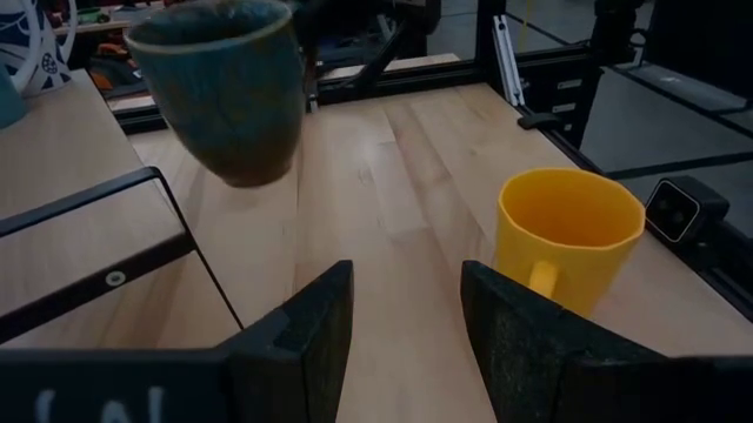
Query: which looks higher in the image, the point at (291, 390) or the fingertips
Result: The fingertips
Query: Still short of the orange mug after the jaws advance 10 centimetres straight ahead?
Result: Yes
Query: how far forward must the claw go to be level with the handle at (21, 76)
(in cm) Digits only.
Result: 25.6
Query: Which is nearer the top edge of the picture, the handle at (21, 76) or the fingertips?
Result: The handle at (21, 76)
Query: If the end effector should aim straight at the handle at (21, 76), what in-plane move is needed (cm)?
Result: left by 32.6, up by 5.6
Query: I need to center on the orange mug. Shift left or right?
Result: right
